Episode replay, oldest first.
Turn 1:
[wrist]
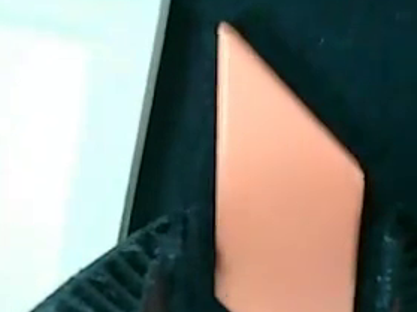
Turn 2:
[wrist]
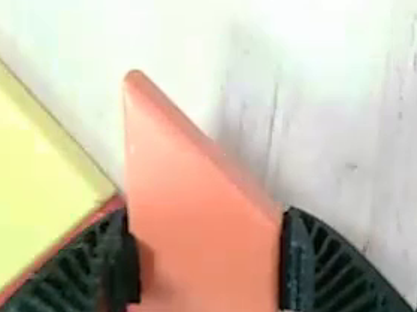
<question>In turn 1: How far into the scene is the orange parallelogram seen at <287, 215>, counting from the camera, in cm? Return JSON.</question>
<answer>{"estimate_cm": 12.5}</answer>
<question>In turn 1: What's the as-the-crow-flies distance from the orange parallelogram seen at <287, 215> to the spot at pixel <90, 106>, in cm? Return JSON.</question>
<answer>{"estimate_cm": 4.2}</answer>
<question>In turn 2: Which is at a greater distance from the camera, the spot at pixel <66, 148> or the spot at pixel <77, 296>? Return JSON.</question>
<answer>{"estimate": "spot at pixel <66, 148>"}</answer>
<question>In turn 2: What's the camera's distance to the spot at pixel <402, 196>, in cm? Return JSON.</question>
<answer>{"estimate_cm": 13.8}</answer>
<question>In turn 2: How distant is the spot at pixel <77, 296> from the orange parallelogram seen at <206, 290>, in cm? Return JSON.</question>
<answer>{"estimate_cm": 3.3}</answer>
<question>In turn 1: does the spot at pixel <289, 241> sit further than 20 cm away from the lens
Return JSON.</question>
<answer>{"estimate": false}</answer>
